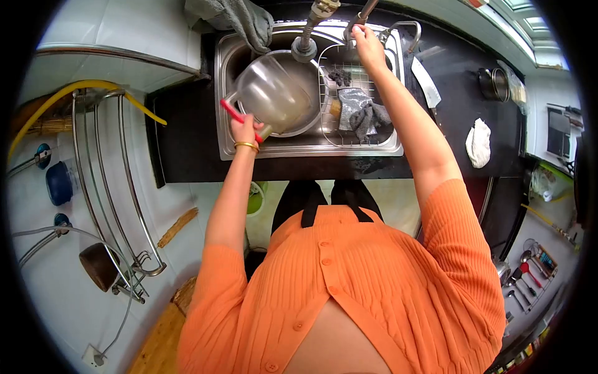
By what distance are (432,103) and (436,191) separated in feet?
1.397

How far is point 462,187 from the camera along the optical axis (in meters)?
0.196

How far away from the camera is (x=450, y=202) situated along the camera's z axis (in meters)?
0.191

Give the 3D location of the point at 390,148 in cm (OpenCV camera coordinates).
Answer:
(28.2, -9.8, 53.3)

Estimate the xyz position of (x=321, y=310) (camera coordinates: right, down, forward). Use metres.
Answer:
(0.025, 0.144, 0.175)

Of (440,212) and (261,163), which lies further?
(261,163)

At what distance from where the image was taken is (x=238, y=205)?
386mm

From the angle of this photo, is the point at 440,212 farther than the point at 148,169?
No

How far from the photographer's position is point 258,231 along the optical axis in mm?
1528

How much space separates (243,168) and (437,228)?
38.2 centimetres

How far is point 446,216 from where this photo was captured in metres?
0.184

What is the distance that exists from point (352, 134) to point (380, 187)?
0.870 meters

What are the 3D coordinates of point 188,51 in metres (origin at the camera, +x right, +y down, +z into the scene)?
(-0.293, -0.341, 0.359)

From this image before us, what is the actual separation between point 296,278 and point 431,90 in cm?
63.9

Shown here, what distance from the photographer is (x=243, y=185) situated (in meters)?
0.408

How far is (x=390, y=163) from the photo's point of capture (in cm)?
54.9

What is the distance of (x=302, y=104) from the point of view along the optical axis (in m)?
0.566

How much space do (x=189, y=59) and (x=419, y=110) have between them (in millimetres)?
553

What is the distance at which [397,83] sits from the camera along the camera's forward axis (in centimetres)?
27.7

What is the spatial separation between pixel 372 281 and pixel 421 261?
0.072 metres
